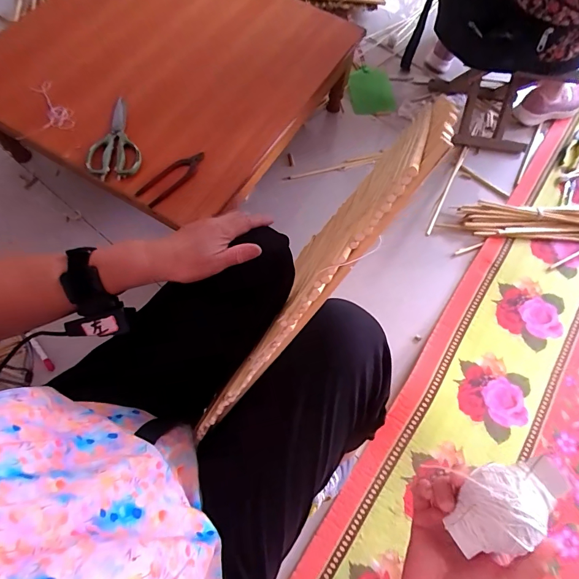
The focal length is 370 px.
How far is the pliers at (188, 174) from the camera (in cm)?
75.9
